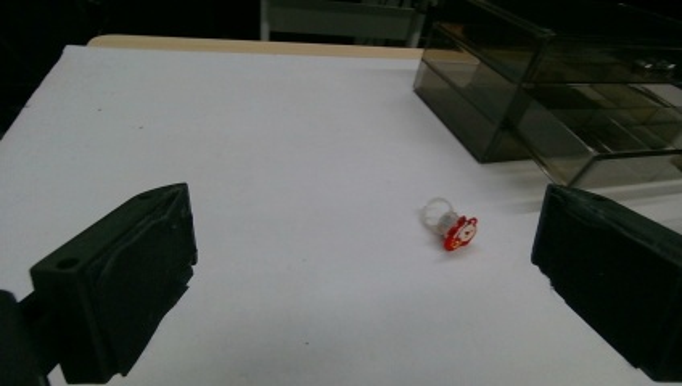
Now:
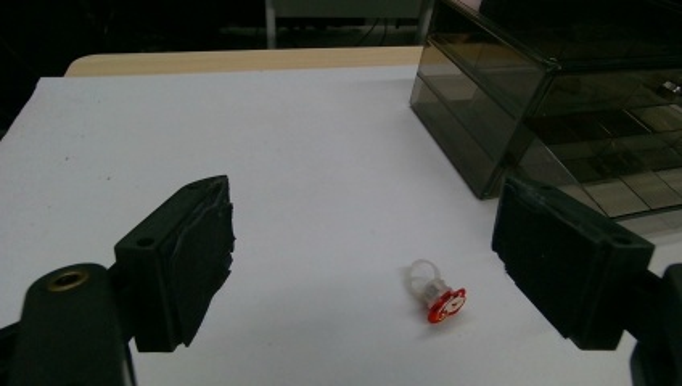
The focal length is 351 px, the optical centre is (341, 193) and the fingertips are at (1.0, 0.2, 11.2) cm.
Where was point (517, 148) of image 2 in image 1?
[515, 113]
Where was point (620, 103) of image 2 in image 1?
[600, 78]
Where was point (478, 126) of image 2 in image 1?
[480, 97]
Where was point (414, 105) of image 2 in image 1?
[417, 89]
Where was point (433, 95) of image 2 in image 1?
[436, 76]
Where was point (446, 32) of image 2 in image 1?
[449, 22]
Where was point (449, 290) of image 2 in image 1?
[463, 217]
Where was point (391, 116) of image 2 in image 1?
[396, 98]
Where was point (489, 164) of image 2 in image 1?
[490, 129]
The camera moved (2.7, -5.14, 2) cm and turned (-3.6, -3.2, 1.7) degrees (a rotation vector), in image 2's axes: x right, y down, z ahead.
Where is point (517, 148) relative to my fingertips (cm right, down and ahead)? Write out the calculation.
In image 1: (515, 113)
Lens distortion: small
Without the rotation = (515, 113) rotated by (3.6, 3.2, -1.7) degrees = (541, 81)
Shift in y = 81 − 148 = -67 px
Pixels from centre = 81 − 193 = -112 px
Depth = (focal length × move down − pixels from centre × move ahead) ÷ shift = (351 × (-5.14) − (-112) × 2) ÷ (-67) = (-1804.14 − (-224)) ÷ (-67) = -1580.14 ÷ (-67) = 23.6 cm
Right of the camera = (x − centre x) × depth ÷ focal length = (517 − 341) × 23.6 ÷ 351 = 11.8 cm
Down from the camera = (y − centre y) × depth ÷ focal length = (148 − 193) × 23.6 ÷ 351 = -3.0 cm
Offset = (right, down, depth) − fingertips = (11.8, -3.0, 23.6) − (1.0, 0.2, 11.2) = (10.8, -3.2, 12.4) cm
Is that point where the fingertips would close? no
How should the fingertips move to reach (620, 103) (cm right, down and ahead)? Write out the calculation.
In image 1: (600, 78)
Lens distortion: small
Without the rotation = (600, 78) rotated by (3.6, 3.2, -1.7) degrees = (634, 39)
Shift in y = 39 − 103 = -64 px
Pixels from centre = 39 − 193 = -154 px
Depth = (focal length × move down − pixels from centre × move ahead) ÷ shift = (351 × (-5.14) − (-154) × 2) ÷ (-64) = (-1804.14 − (-308)) ÷ (-64) = -1496.14 ÷ (-64) = 23.4 cm
Right of the camera ≈ 18.9 cm
Down from the camera ≈ -6.0 cm
Offset = (right, down, depth) − fingertips = (18.9, -6.0, 23.4) − (1.0, 0.2, 11.2) = (17.9, -6.2, 12.2) cm
Is that point where the fingertips would close? no
